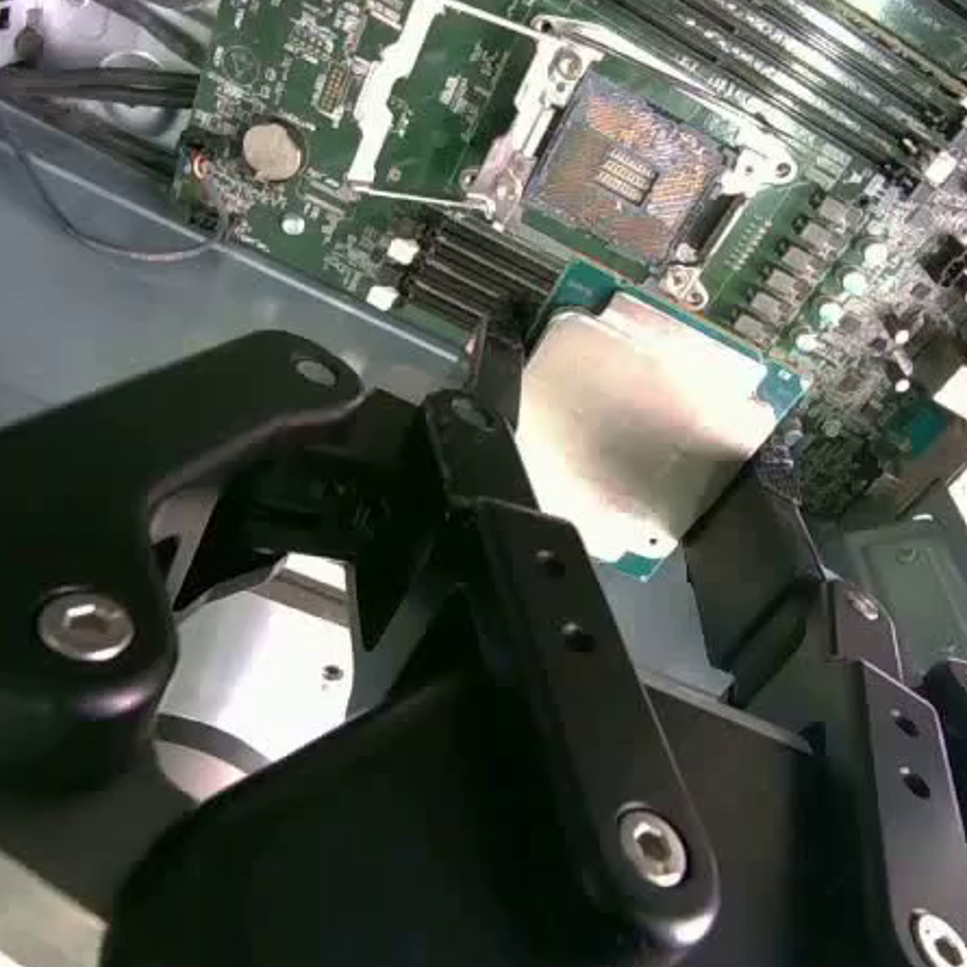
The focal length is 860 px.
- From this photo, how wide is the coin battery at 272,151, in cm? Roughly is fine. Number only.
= 2
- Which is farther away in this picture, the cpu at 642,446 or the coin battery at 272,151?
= coin battery
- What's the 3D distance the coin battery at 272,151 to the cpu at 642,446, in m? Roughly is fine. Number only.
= 0.21
